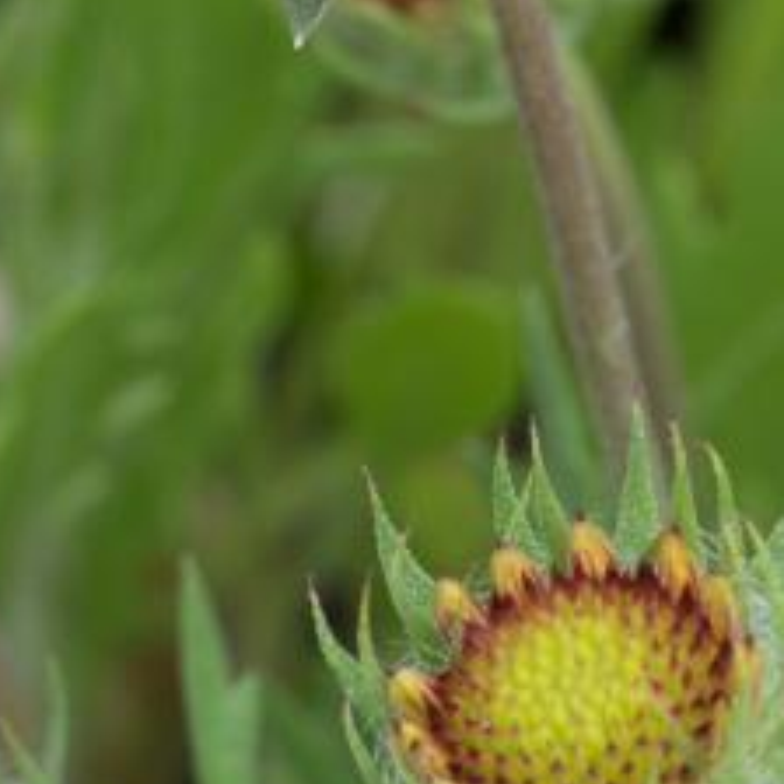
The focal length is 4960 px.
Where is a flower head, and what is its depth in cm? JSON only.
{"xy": [579, 694], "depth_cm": 27.4}
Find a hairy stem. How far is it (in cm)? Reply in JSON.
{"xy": [554, 155], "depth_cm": 29.9}
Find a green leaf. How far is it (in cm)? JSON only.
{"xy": [225, 775], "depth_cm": 34.0}
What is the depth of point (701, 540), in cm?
28.8
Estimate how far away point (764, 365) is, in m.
0.409
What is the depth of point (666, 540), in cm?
27.9
